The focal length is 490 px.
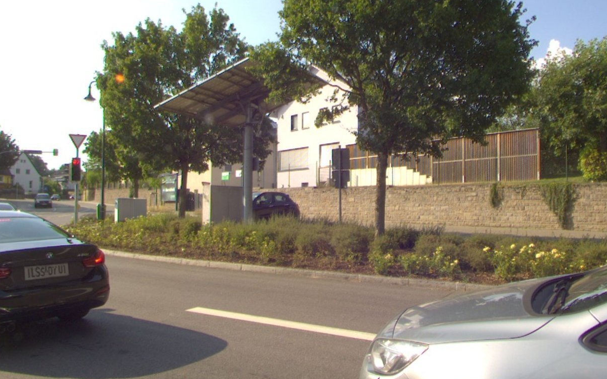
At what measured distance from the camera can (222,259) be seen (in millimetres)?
11387

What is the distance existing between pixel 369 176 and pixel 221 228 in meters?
20.7

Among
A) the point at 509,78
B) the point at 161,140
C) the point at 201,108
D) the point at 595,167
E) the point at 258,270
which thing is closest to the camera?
the point at 509,78

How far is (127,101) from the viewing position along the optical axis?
17.3 meters

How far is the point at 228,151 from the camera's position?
1921 cm

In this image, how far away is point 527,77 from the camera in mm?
9636

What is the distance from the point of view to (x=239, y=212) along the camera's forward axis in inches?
638

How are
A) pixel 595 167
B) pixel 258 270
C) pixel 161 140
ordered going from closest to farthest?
pixel 258 270 → pixel 161 140 → pixel 595 167

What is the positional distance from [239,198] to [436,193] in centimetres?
1321

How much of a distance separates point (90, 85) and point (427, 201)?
17479 millimetres

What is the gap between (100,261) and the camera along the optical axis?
5911 mm

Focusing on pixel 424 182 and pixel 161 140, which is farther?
pixel 424 182

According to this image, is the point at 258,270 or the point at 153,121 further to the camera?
the point at 153,121

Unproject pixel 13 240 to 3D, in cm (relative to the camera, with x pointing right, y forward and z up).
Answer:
(-316, 547, -54)

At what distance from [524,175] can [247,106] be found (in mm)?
15829

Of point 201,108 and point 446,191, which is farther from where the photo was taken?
point 446,191

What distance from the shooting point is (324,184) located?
3376cm

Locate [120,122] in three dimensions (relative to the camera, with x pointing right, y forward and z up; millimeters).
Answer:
(-6432, 17584, 2269)

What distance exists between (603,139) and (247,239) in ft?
57.9

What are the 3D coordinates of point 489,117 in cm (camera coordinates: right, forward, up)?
(396, 1034, 146)

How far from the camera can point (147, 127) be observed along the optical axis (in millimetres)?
16339

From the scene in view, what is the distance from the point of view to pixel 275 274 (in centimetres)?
1008

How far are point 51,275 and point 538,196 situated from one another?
20.9 metres
